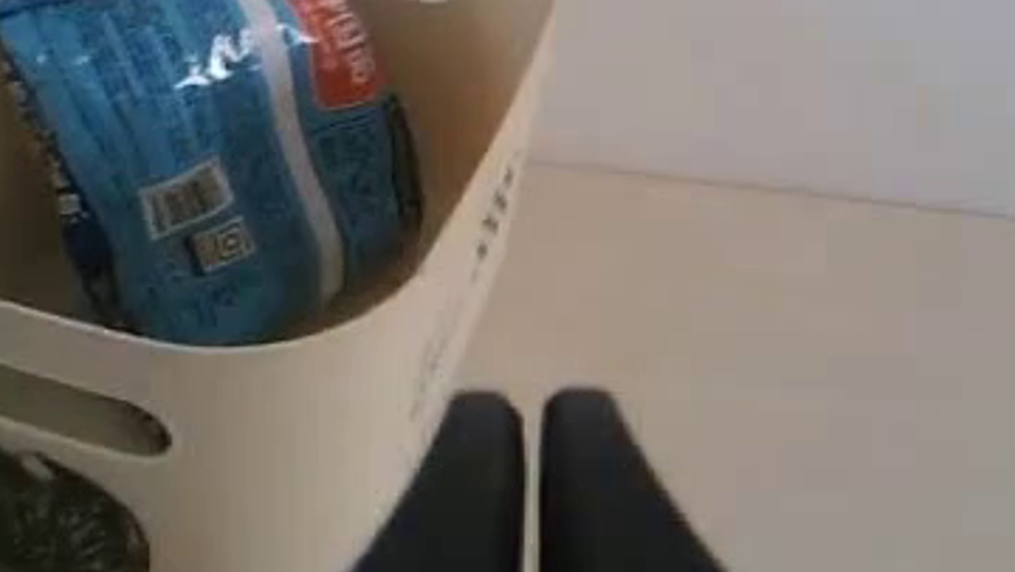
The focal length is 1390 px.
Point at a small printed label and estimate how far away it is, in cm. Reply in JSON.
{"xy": [195, 195], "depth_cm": 45.7}
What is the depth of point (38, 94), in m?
0.438
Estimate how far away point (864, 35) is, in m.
0.568
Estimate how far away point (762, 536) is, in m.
0.474
